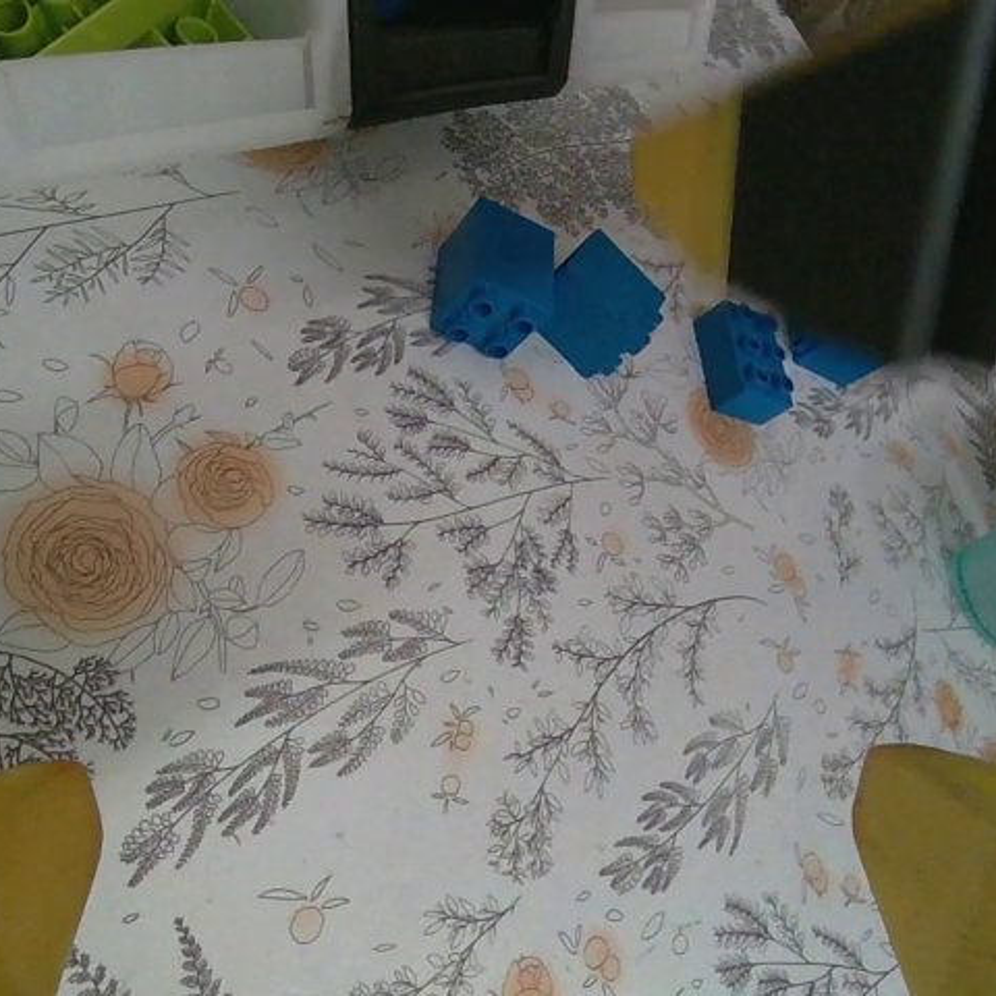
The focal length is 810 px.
Someone who gets it right says the blue brick at pixel (606, 301) is on which side of the gripper in the camera view, right or left?
Answer:
Right.
From the wrist camera's view, on which side of the gripper, right or left, could another object sit without sharing the blue brick at pixel (606, 301)'s side?
Answer:
Left.
